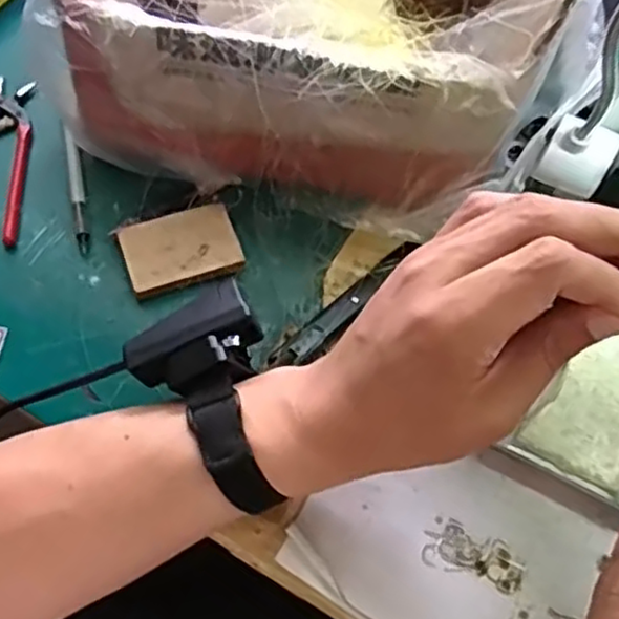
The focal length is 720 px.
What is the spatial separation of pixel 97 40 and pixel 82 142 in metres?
0.107

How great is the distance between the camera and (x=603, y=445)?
0.406 meters

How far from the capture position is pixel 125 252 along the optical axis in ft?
1.452

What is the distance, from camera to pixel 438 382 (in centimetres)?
29.1

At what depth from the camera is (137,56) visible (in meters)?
0.395

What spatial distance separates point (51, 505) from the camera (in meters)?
0.330

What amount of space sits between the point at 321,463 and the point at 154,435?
0.267 feet

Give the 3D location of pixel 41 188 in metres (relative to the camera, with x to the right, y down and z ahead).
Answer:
(-0.182, -0.082, 0.469)

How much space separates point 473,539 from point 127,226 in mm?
276

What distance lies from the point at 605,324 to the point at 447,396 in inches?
2.75

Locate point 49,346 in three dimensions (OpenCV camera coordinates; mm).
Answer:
(-158, 23, 422)

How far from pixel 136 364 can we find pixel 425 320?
154 mm

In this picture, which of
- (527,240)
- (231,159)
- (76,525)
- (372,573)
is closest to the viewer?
(527,240)

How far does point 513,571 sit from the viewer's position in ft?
1.286

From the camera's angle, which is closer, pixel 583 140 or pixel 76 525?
pixel 76 525

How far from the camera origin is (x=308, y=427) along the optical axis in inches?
12.78

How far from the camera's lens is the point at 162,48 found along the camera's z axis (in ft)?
1.287

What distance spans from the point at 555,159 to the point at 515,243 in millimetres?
141

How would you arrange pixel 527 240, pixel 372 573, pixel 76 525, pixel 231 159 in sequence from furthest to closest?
pixel 231 159 → pixel 372 573 → pixel 76 525 → pixel 527 240

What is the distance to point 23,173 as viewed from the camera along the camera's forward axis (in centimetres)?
47.4

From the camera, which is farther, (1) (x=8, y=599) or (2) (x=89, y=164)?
(2) (x=89, y=164)

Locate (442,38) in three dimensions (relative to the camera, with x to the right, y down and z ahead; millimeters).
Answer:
(73, -152, 410)

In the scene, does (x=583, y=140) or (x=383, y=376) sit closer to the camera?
(x=383, y=376)
